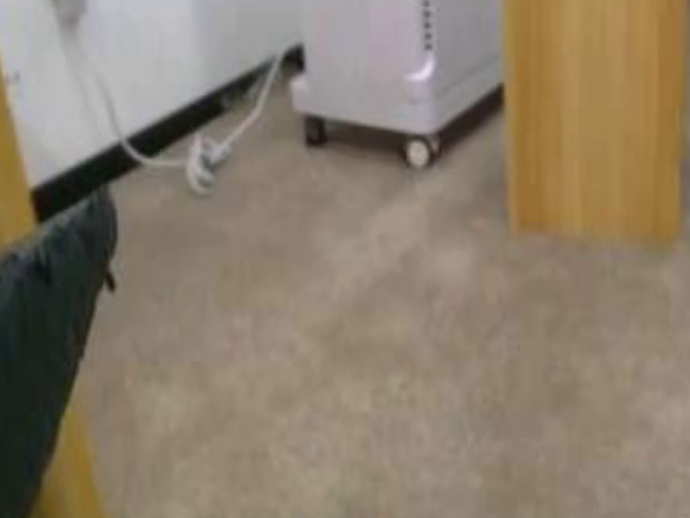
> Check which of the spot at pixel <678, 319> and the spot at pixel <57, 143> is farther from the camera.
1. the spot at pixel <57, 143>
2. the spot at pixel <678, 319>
1. the spot at pixel <57, 143>
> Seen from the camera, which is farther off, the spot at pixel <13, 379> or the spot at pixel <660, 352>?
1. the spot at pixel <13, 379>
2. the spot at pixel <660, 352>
2. the spot at pixel <660, 352>
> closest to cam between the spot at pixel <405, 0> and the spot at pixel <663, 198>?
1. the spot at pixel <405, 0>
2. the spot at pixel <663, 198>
2. the spot at pixel <663, 198>
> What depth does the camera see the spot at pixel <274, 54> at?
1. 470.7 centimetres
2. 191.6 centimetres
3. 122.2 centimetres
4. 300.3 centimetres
2. 191.6 centimetres
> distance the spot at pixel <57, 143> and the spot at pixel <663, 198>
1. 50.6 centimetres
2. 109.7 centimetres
2. 109.7 centimetres
